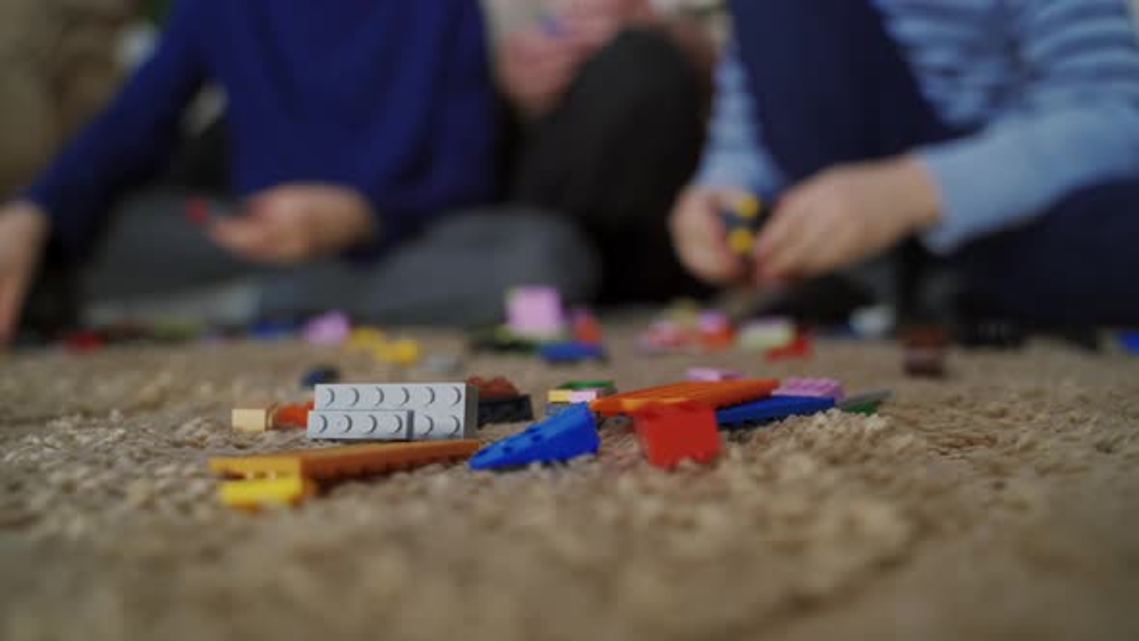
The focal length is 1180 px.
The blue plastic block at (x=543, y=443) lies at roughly 13.8 inches from the camera.
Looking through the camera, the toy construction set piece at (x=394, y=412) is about 14.7 inches away.
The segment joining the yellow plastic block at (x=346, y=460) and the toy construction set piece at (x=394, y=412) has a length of 1.5 inches.
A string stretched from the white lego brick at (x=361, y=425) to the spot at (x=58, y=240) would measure 26.0 inches.
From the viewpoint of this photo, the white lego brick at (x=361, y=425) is 14.8 inches away.
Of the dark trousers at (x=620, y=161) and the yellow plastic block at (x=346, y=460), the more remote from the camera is the dark trousers.
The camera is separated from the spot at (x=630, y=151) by 38.8 inches.
